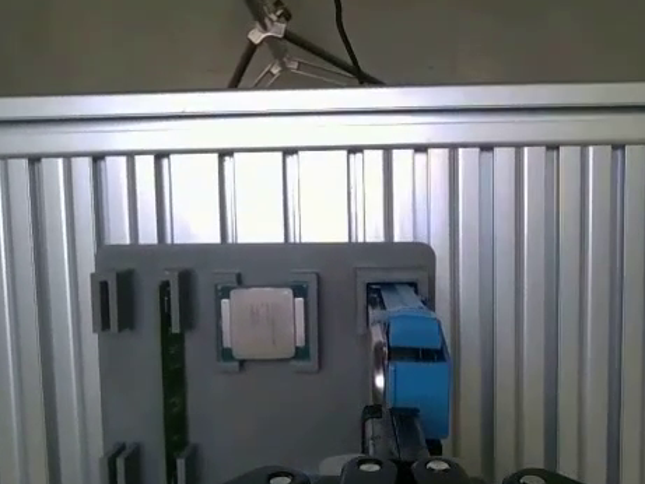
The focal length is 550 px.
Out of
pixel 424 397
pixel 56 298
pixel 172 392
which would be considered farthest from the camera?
pixel 56 298

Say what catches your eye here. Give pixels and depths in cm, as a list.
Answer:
- small square silver chip (265,323): 31.7 cm
- disk (412,360): 17.9 cm
- green memory stick (172,383): 32.0 cm

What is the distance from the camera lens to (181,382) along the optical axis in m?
0.33

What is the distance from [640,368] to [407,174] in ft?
0.62

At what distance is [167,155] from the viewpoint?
344 millimetres

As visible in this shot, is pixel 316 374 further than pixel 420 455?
Yes

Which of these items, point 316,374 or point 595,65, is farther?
point 595,65

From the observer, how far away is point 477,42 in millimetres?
1076

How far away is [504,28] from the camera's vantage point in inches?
42.27

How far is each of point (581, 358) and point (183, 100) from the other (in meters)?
0.29

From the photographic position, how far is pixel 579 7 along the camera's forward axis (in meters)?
1.07

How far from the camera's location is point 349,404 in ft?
1.08

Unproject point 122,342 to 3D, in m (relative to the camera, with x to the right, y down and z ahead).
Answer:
(-0.122, 0.061, 0.338)

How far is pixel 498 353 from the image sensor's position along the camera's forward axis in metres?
0.33

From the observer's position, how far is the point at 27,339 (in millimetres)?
350

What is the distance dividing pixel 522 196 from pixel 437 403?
19.3cm

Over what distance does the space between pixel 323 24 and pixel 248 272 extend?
0.87 metres

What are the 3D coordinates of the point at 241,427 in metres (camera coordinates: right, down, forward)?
(-0.050, 0.114, 0.335)
